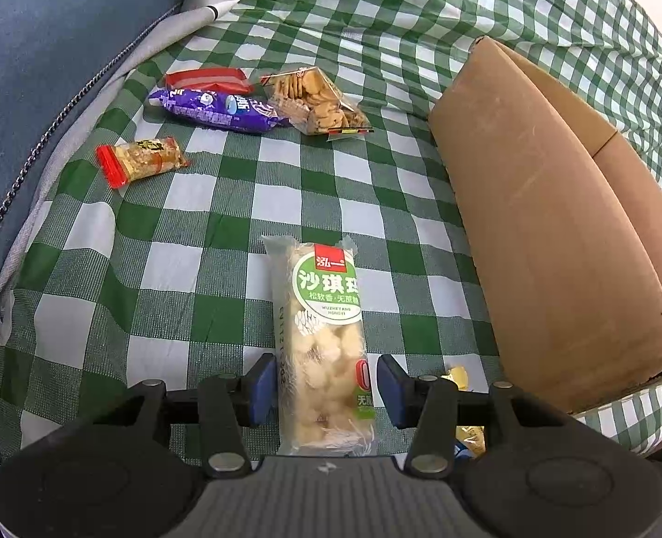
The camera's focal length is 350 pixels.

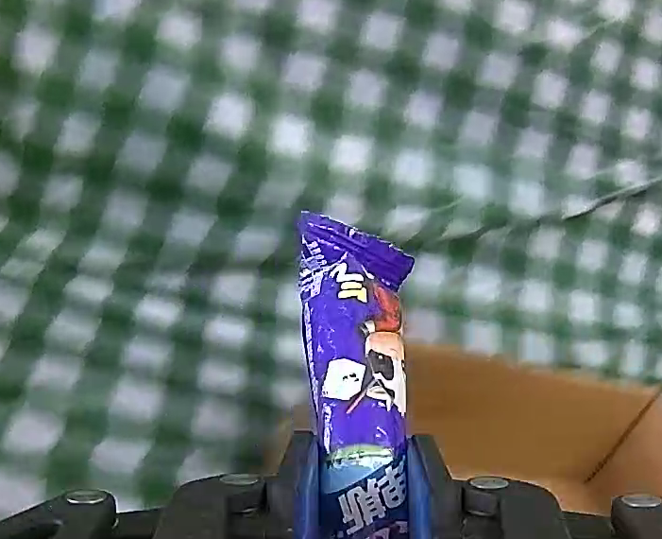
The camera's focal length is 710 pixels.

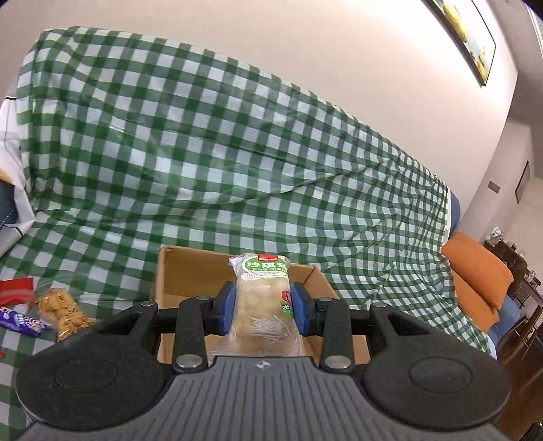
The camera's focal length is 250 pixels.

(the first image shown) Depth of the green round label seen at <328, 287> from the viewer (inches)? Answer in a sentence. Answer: The distance from the camera to the green round label seen at <328, 287> comes out to 6.4 inches.
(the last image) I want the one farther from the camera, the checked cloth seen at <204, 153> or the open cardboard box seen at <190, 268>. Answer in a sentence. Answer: For the checked cloth seen at <204, 153> versus the open cardboard box seen at <190, 268>, the deeper object is the checked cloth.
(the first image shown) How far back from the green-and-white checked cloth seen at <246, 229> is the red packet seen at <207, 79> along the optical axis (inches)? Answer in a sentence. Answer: How much farther the red packet seen at <207, 79> is than the green-and-white checked cloth seen at <246, 229> from the camera: 2.3 inches.
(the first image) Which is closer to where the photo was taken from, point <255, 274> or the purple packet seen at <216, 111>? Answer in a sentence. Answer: Of point <255, 274> and the purple packet seen at <216, 111>, the one in front from the camera's view is point <255, 274>.
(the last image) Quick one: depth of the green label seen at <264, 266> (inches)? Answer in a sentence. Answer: In camera coordinates, the green label seen at <264, 266> has a depth of 5.9 inches.
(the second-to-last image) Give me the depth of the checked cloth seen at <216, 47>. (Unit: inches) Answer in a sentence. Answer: From the lens, the checked cloth seen at <216, 47> is about 22.5 inches away.
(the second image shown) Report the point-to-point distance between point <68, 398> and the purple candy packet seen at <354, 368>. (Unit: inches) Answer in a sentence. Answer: Taking depth into account, point <68, 398> and the purple candy packet seen at <354, 368> are 14.2 inches apart.
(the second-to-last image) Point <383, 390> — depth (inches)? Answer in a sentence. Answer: The distance from the camera to point <383, 390> comes out to 6.1 inches.
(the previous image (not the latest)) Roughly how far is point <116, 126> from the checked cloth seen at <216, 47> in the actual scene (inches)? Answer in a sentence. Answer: The straight-line distance between point <116, 126> and the checked cloth seen at <216, 47> is 4.2 inches.
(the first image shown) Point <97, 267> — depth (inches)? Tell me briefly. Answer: Point <97, 267> appears at a camera distance of 5.6 inches.
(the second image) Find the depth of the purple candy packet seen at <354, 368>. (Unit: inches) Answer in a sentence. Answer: The purple candy packet seen at <354, 368> is at a depth of 6.2 inches.
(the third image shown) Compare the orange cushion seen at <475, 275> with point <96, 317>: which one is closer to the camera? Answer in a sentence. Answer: In the comparison between the orange cushion seen at <475, 275> and point <96, 317>, the closer to the camera is point <96, 317>.
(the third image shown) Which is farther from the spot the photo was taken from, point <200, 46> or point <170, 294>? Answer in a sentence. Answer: Of point <200, 46> and point <170, 294>, the more remote from the camera is point <200, 46>.
